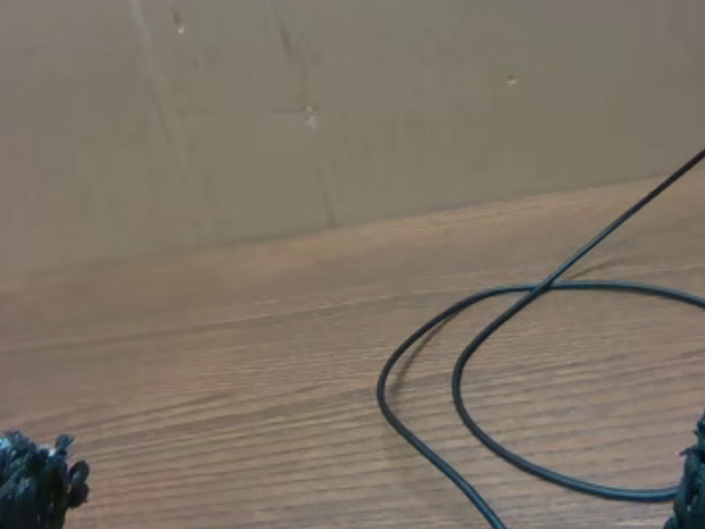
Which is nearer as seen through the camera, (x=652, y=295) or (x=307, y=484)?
(x=307, y=484)

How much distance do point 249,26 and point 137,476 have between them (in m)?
0.399

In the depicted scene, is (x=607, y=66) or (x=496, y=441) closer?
(x=496, y=441)

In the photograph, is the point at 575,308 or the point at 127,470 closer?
the point at 127,470

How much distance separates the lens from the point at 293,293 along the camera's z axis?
560 mm

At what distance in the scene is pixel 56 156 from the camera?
0.687m

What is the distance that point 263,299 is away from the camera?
566 mm

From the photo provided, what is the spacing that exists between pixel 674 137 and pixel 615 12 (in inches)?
5.00

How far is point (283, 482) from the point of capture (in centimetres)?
36.4

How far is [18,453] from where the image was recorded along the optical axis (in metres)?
0.087

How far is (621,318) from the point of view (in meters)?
0.414

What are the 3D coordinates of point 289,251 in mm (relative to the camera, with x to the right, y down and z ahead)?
(-62, -13, 639)

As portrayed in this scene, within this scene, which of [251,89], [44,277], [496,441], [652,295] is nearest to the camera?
[496,441]

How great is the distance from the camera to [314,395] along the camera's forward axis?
0.425 m

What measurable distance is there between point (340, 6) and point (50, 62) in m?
0.301

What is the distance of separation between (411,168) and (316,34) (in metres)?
0.155

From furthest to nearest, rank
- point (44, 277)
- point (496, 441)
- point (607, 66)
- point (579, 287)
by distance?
point (44, 277), point (607, 66), point (579, 287), point (496, 441)

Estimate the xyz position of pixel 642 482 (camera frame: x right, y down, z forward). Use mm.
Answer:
(138, 103, 302)

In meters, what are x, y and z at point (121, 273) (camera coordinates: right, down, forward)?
(-0.248, 0.009, 0.701)

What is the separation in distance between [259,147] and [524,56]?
10.57 inches

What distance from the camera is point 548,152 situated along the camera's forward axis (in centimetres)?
59.5

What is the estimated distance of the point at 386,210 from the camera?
650 mm

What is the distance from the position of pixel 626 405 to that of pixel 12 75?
0.642m
